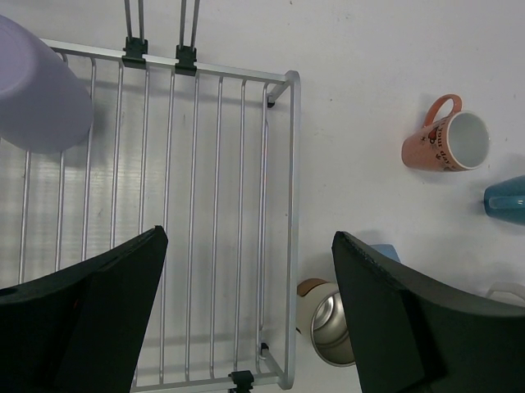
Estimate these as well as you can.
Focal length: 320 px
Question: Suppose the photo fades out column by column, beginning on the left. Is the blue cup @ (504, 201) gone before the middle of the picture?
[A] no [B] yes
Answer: [A] no

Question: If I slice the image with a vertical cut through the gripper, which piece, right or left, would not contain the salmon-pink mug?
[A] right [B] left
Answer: [B] left

